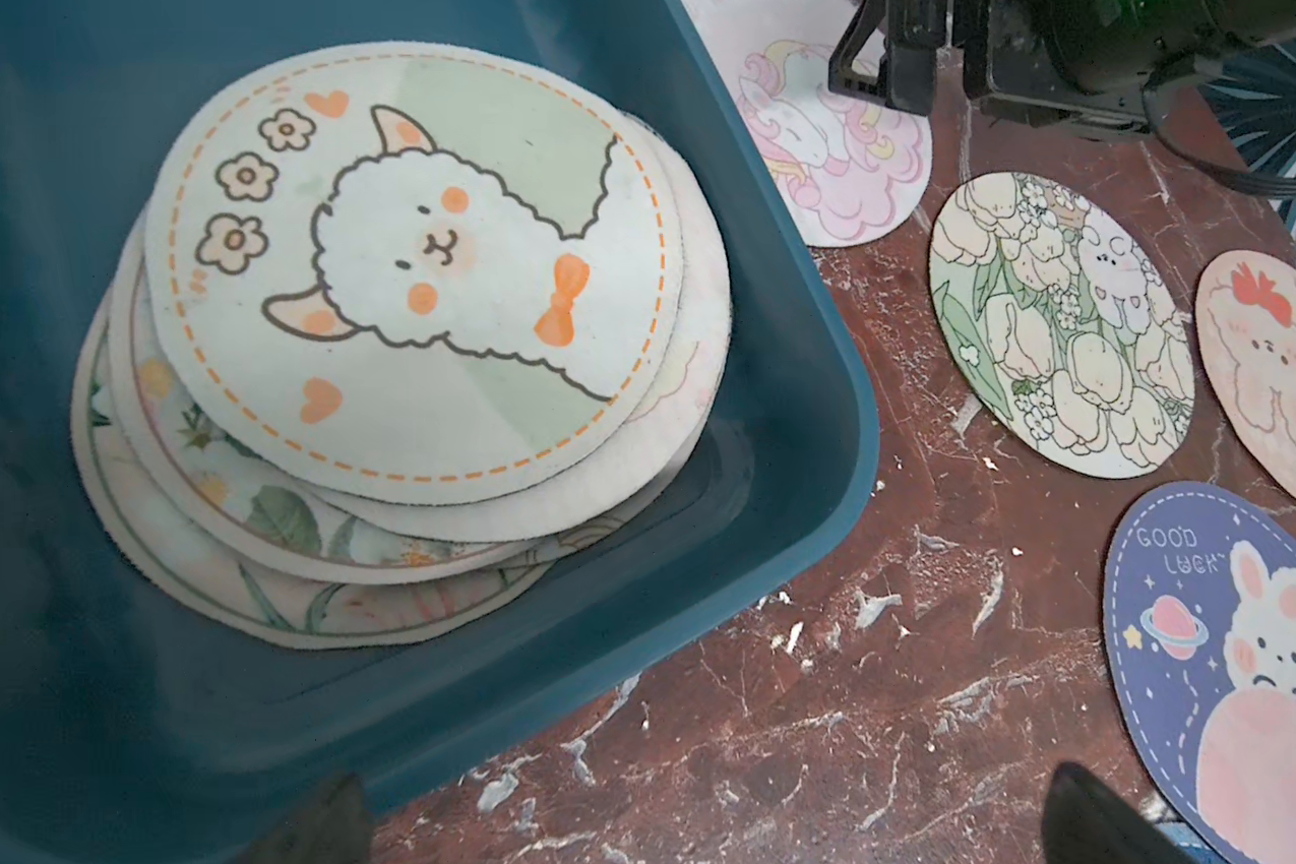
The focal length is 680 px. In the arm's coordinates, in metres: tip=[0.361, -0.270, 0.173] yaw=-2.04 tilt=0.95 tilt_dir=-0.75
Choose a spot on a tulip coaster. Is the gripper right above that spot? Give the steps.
Tulip coaster: pixel (1062, 322)
Spot straight below the gripper: (540, 761)
Offset right in the picture ~ 0.269 m
Offset up in the picture ~ 0.204 m
Picture right, in the arm's axes = (cos(yaw), sin(yaw)) = (cos(-2.04), sin(-2.04)) = (-0.452, -0.892)
Picture up, in the arm's axes = (-sin(yaw), cos(yaw)) = (0.892, -0.452)
Move = offset right * picture right + offset up * picture up = 0.269 * (-0.452, -0.892) + 0.204 * (0.892, -0.452) = (0.060, -0.332) m
Target = tip + move = (0.361, -0.270) + (0.060, -0.332) = (0.421, -0.602) m
Length of the move = sqrt(0.060**2 + (-0.332)**2) = 0.337 m
Lined up (within 0.02 m)? 0.337 >= 0.02, so no
